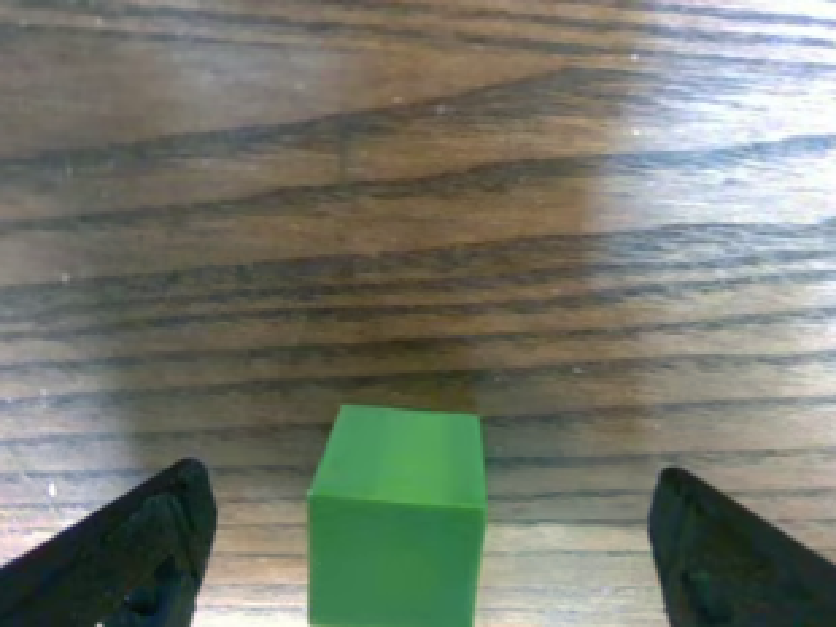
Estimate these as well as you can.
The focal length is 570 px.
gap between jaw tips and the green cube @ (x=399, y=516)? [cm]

1.9cm

